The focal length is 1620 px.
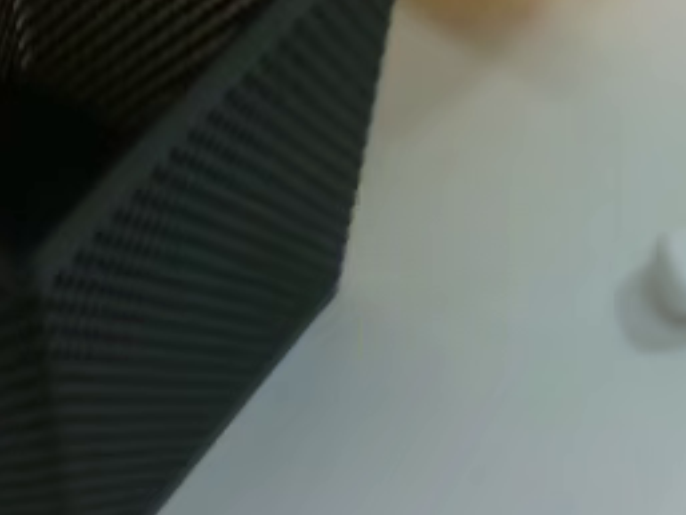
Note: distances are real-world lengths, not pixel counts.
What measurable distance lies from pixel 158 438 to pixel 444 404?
2.32 inches

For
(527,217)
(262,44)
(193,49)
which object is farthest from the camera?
(527,217)

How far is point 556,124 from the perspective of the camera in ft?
1.036

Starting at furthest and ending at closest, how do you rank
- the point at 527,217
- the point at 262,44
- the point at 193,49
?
the point at 527,217, the point at 193,49, the point at 262,44

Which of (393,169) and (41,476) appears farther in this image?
(393,169)

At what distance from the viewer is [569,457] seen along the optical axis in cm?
27.7

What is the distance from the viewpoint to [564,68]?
32.4 centimetres

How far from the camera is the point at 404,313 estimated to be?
0.947 ft

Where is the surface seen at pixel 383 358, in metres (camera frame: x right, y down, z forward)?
(0.007, 0.018, 0.284)

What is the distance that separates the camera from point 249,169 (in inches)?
8.11

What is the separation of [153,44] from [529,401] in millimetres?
89

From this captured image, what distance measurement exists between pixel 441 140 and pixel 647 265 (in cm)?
4.6

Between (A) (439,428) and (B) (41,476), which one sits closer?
(B) (41,476)

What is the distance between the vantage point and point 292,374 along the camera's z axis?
0.921ft

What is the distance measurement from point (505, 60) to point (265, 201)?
11.8 cm

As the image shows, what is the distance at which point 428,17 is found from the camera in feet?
1.075

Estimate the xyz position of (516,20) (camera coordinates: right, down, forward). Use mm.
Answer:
(35, -49, 330)

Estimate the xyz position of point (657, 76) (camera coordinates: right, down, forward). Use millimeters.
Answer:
(63, -37, 326)

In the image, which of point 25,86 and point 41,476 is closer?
point 41,476

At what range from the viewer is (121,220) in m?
0.177

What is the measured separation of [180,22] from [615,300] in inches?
3.78

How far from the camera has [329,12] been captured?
19.6 centimetres

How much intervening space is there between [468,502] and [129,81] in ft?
0.297
